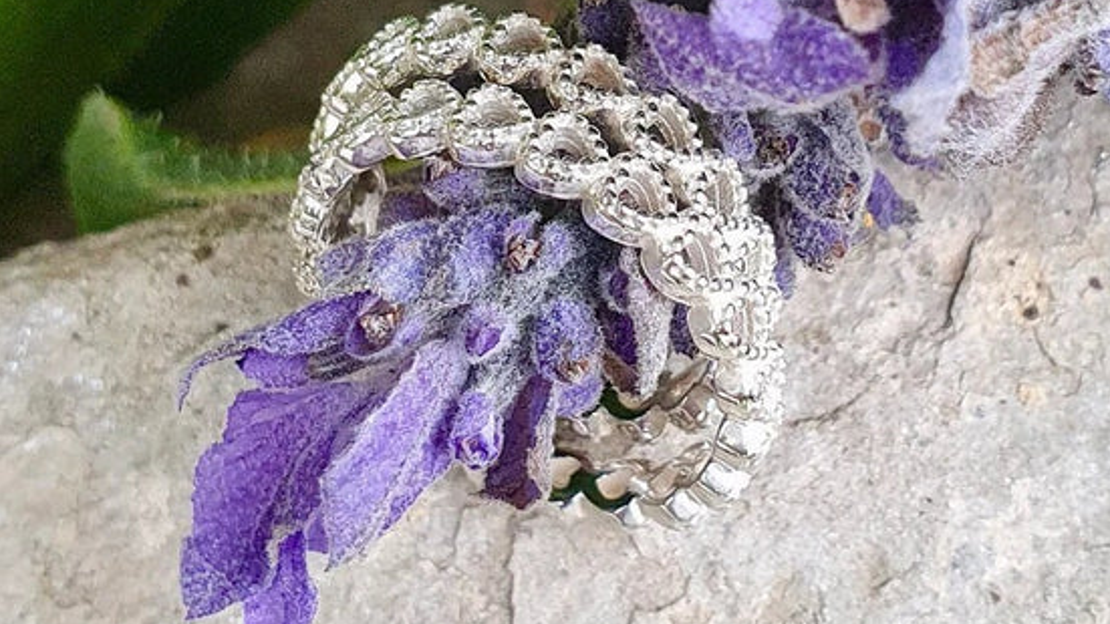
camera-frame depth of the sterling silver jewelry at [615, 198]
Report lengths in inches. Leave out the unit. 5.0
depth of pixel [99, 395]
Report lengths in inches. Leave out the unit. 6.3
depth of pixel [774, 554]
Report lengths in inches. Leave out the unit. 6.0
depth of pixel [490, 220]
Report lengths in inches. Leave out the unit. 5.1
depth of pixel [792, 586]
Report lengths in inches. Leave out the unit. 6.0
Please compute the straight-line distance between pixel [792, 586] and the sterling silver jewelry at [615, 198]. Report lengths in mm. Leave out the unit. 30
